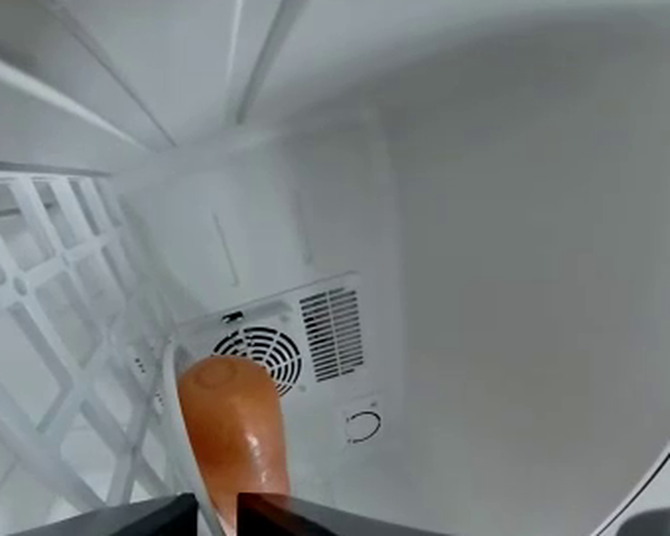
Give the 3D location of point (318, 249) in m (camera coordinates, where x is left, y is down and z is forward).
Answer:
(0.012, -0.014, 0.239)

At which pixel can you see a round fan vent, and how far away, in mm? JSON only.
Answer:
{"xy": [268, 341], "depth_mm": 235}

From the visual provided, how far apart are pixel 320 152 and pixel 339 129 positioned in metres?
0.022

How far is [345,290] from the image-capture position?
257 mm

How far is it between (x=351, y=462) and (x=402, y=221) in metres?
0.269

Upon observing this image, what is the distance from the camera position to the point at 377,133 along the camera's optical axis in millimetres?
225

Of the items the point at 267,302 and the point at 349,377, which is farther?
the point at 349,377

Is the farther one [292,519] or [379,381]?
[379,381]

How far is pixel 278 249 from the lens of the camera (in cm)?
22.7

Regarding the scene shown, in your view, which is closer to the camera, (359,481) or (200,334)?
(200,334)

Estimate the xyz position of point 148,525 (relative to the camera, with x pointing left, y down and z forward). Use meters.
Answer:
(0.047, 0.071, 0.051)

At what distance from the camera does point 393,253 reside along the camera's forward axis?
0.857 ft

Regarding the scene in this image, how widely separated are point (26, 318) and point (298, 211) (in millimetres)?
191

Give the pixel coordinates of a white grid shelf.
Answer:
[14, 320]

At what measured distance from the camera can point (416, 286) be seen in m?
0.252

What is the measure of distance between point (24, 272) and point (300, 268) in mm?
193

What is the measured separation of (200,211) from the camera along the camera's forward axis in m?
0.199

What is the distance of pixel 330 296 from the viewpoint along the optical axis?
0.829 ft

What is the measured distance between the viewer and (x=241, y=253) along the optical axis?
0.713 feet
